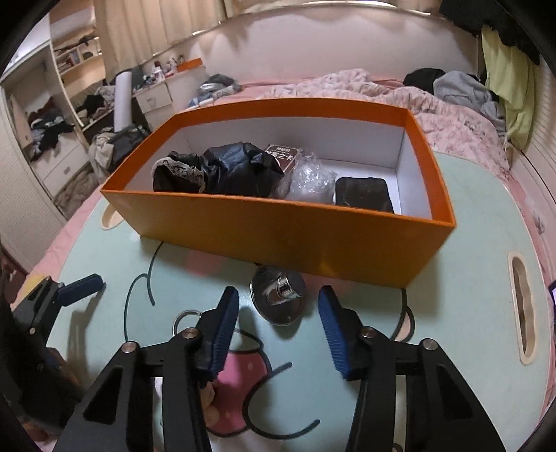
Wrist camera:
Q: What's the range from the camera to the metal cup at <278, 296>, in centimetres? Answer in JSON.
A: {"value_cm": 11.7}
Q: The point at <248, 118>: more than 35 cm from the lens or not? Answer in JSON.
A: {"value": false}
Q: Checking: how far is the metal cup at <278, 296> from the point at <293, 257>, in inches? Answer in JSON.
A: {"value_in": 0.9}
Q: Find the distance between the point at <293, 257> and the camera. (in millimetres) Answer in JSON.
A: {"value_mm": 123}
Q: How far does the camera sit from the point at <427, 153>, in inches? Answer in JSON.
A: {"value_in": 3.9}
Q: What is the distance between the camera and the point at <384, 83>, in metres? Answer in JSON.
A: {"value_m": 0.859}
